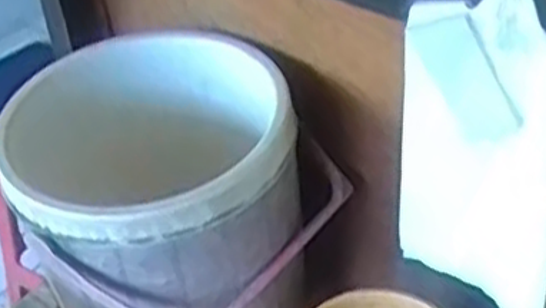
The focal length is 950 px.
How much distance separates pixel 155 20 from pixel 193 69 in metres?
0.092

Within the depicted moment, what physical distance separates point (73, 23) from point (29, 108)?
0.715 ft

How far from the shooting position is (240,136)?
3.154ft

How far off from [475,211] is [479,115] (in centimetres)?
9.1

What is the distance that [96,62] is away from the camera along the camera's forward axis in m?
0.867

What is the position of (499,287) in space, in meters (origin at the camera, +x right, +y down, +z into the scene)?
(0.180, 0.106, 0.743)

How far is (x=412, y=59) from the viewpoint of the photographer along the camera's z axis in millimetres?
699

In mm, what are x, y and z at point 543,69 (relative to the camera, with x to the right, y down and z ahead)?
(183, -57, 635)

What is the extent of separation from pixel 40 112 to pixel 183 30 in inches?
6.32

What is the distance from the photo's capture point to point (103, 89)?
2.881ft

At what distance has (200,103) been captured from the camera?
37.01 inches

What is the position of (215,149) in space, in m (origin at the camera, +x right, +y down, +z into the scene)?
(-0.058, -0.004, 0.958)

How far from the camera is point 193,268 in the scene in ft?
2.556

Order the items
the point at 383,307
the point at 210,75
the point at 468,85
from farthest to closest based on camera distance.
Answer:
the point at 210,75 → the point at 383,307 → the point at 468,85

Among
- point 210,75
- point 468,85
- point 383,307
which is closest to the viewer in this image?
point 468,85

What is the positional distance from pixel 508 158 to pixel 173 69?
361 millimetres

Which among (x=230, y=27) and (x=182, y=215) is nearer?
(x=182, y=215)

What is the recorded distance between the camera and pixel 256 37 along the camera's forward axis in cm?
88.4

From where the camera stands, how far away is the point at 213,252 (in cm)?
77.4

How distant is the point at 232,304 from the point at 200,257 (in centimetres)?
6.7

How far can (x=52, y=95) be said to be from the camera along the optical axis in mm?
840

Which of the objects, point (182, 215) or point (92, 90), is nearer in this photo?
point (182, 215)

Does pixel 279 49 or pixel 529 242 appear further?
pixel 279 49
